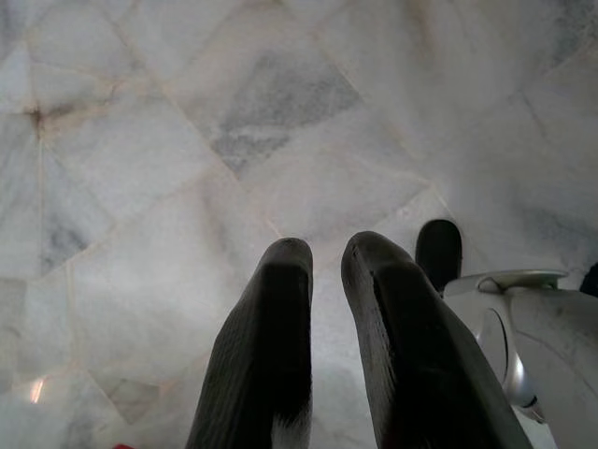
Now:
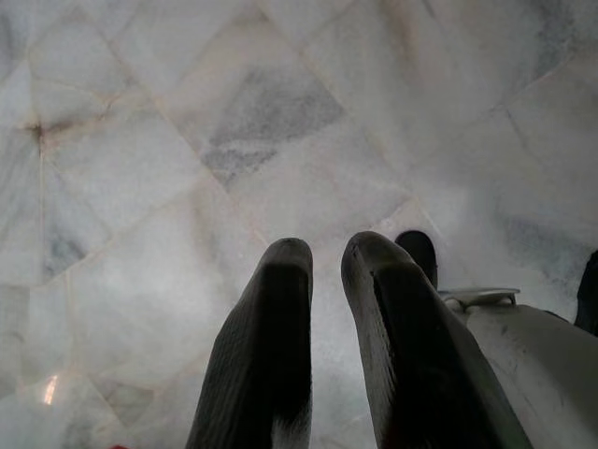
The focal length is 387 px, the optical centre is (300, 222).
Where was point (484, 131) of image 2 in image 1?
[502, 118]
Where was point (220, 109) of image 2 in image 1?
[230, 95]
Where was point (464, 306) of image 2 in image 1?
[503, 288]
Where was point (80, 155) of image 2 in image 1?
[82, 142]
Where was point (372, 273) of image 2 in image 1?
on the gripper
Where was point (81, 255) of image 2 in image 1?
[83, 246]
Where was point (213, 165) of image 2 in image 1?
[223, 151]
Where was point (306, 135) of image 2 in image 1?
[320, 121]
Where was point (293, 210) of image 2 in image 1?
[307, 198]
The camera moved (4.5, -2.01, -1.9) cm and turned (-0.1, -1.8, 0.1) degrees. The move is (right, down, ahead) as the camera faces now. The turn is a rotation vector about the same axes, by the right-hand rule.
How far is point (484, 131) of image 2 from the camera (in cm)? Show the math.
In image 1: (502, 118)
Lens distortion: small
Corrected for the turn = (502, 118) rotated by (0.1, 1.8, -0.1) degrees = (518, 115)
Disparity in x = 518 - 484 = 34 px
Pixels from centre = 518 - 300 = 218 px
Depth = (focal length · move right - pixels from centre · move ahead) / disparity = (387 · 4.5 - 218 · (-1.9)) / 34 = (1741.5 - (-414.2)) / 34 = 2155.7 / 34 = 63.4 cm
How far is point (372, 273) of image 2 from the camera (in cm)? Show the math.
In image 1: it moves with the camera, so can't triangulate
Depth ≈ 7.5 cm
